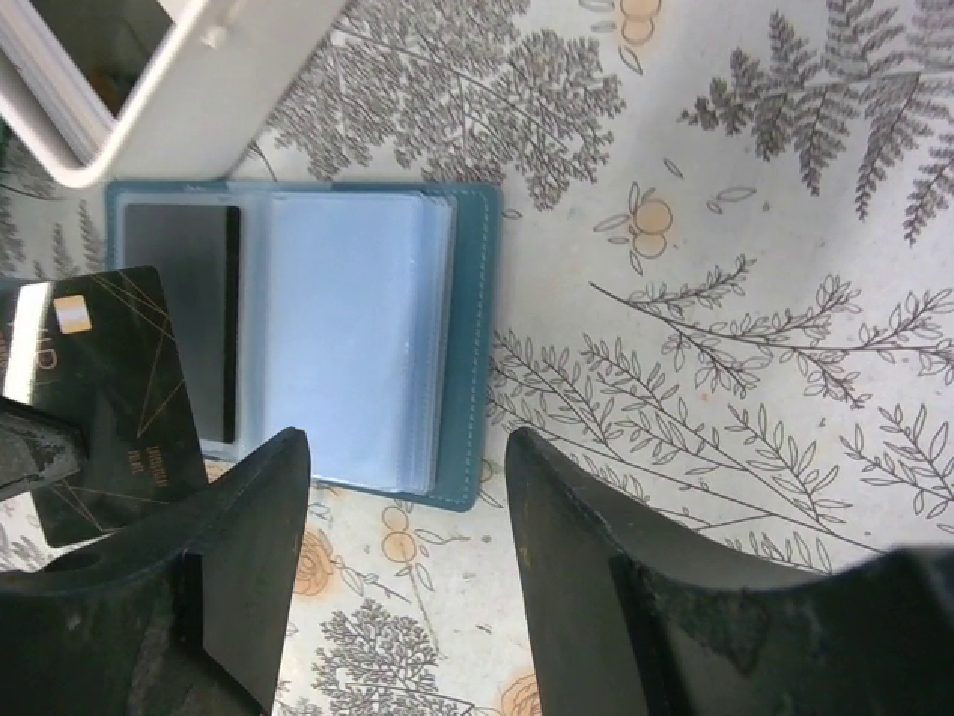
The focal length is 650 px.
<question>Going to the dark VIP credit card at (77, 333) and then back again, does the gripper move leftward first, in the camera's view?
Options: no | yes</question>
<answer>yes</answer>
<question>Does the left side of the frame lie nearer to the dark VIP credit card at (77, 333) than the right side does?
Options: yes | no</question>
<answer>yes</answer>
